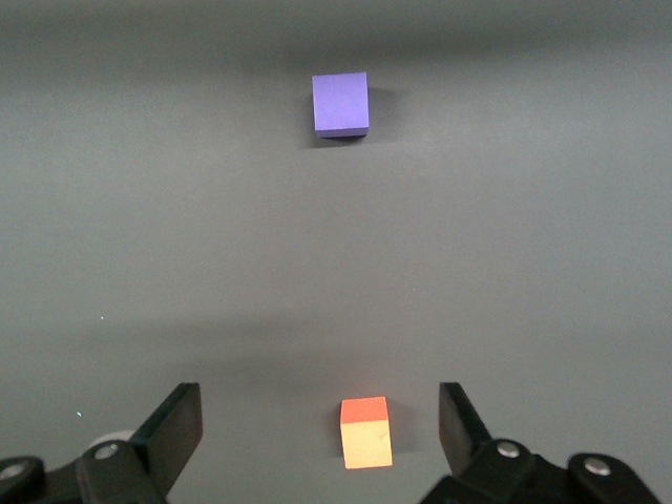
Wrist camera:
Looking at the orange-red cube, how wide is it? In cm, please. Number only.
6.2
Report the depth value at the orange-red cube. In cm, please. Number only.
50.8
